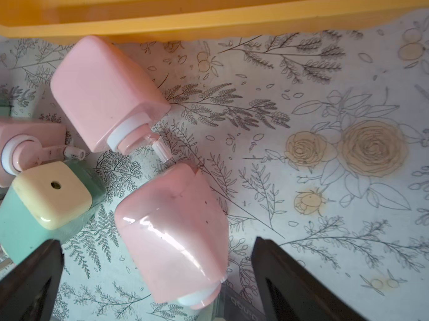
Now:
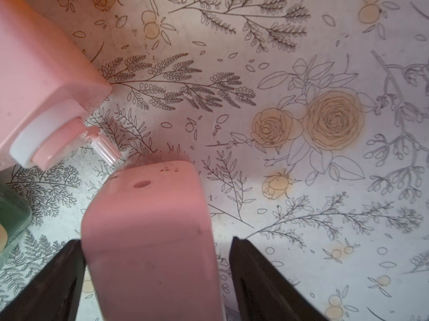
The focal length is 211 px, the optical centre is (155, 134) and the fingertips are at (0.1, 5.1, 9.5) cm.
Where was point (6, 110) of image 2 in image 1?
[110, 115]
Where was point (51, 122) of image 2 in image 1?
[131, 124]
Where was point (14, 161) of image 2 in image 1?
[108, 147]
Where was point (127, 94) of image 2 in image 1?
[181, 112]
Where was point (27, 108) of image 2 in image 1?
[120, 115]
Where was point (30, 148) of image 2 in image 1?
[118, 139]
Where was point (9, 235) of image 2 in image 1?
[92, 200]
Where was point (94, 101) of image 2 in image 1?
[157, 116]
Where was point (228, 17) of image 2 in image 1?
[267, 55]
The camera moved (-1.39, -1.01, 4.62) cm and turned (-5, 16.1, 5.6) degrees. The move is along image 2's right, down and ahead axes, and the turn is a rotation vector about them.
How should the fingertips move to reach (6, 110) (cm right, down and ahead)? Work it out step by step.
In image 1: (110, 115)
Lens distortion: small
Corrected for the turn = (110, 115) rotated by (5, -16.1, -5.6) degrees = (38, 101)
Disparity in x = 38 - 6 = 32 px
Pixels from centre = 38 - 155 = -117 px
Depth = (focal length · move right - pixels from centre · move ahead) / disparity = (211 · (-1.39) - (-117) · 4.62) / 32 = (-293.29 - (-540.54)) / 32 = 247.25 / 32 = 7.7 cm
Right of the camera = (x - centre x) · depth / focal length = (6 - 155) · 7.7 / 211 = -5.4 cm
Down from the camera = (y - centre y) · depth / focal length = (110 - 134) · 7.7 / 211 = -0.9 cm
Offset = (right, down, depth) - fingertips = (-5.4, -0.9, 7.7) - (0.1, 5.1, 9.5) = (-5.5, -6.0, -1.8) cm
Between the fingers? no
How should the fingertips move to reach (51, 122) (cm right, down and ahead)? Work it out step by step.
In image 1: (131, 124)
Lens distortion: small
Corrected for the turn = (131, 124) rotated by (5, -16.1, -5.6) degrees = (65, 110)
Disparity in x = 65 - 51 = 14 px
Pixels from centre = 65 - 155 = -90 px
Depth = (focal length · move right - pixels from centre · move ahead) / disparity = (211 · (-1.39) - (-90) · 4.62) / 14 = (-293.29 - (-415.8)) / 14 = 122.51 / 14 = 8.8 cm
Right of the camera = (x - centre x) · depth / focal length = (51 - 155) · 8.8 / 211 = -4.3 cm
Down from the camera = (y - centre y) · depth / focal length = (122 - 134) · 8.8 / 211 = -0.5 cm
Offset = (right, down, depth) - fingertips = (-4.3, -0.5, 8.8) - (0.1, 5.1, 9.5) = (-4.4, -5.6, -0.7) cm
Between the fingers? no
